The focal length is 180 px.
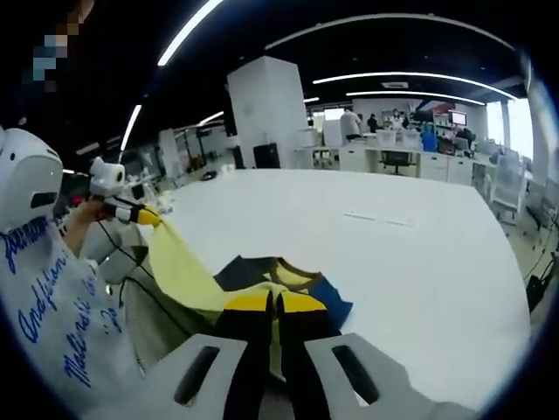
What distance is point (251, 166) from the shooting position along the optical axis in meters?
3.55

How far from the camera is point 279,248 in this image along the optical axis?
0.55 meters

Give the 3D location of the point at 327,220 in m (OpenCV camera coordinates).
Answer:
(0.188, 0.038, 0.651)

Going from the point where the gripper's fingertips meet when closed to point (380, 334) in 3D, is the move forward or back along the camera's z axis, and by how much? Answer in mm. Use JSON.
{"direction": "forward", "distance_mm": 107}

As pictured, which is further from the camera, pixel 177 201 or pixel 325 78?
pixel 325 78

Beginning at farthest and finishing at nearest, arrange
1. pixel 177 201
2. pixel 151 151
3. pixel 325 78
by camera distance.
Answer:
pixel 151 151, pixel 325 78, pixel 177 201

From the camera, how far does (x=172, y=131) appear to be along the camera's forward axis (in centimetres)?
530.8

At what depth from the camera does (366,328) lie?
257 millimetres

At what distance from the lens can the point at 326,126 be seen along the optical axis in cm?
240.7

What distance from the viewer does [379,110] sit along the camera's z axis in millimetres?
5168

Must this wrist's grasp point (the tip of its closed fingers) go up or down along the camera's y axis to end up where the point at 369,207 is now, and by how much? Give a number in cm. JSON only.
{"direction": "up", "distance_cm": 6.5}

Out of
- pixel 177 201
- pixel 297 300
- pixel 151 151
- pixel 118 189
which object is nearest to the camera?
pixel 297 300

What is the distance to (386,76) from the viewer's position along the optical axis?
12.202 ft

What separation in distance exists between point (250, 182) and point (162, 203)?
654 millimetres

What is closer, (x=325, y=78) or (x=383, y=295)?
(x=383, y=295)

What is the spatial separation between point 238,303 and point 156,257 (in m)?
0.23

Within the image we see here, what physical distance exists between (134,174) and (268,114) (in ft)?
15.82

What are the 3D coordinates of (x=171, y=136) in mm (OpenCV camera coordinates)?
(-3636, -2586, 5343)

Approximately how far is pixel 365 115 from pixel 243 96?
16.027 feet

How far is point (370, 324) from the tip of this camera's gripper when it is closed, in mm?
264

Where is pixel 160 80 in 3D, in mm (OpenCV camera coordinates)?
(-2403, -2704, 2554)

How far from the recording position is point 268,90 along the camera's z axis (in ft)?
8.59

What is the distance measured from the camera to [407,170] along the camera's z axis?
8.850 ft

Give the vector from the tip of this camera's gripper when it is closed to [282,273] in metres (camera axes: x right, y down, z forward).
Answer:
(0.005, 0.102, 0.314)

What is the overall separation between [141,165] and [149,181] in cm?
67.7

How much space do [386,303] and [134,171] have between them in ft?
21.67

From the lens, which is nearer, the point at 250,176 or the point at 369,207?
the point at 369,207
